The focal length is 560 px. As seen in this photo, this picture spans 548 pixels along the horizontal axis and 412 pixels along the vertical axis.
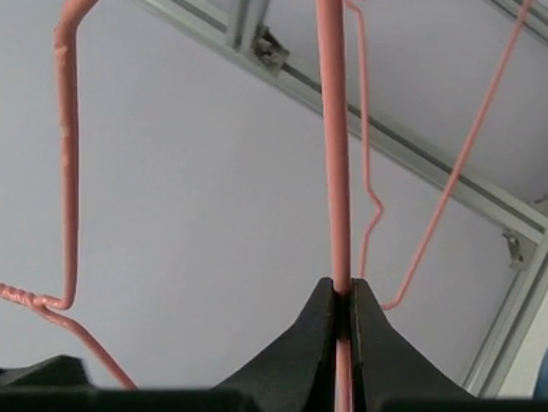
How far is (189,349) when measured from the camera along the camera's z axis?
71.4cm

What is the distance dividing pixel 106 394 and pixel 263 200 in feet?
2.251

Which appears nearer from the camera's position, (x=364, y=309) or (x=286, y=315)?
(x=364, y=309)

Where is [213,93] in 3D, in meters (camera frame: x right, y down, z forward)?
(-0.072, -0.139, 0.714)

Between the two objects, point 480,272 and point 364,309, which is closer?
point 364,309

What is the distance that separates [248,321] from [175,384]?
11.8 centimetres

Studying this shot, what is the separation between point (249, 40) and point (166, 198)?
22.2 cm

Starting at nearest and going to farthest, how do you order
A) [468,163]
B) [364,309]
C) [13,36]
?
[364,309] → [13,36] → [468,163]

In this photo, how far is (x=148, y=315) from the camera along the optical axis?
70.9 centimetres

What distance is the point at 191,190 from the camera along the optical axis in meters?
0.713

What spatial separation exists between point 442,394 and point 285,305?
66.2 centimetres

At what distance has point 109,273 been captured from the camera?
2.313ft

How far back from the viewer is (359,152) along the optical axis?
732 millimetres

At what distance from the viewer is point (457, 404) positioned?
0.032m

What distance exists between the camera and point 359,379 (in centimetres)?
8.3

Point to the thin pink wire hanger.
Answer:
[332, 92]

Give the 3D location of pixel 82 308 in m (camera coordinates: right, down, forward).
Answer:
(-0.227, 0.123, 0.702)

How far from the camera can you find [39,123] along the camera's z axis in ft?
2.289
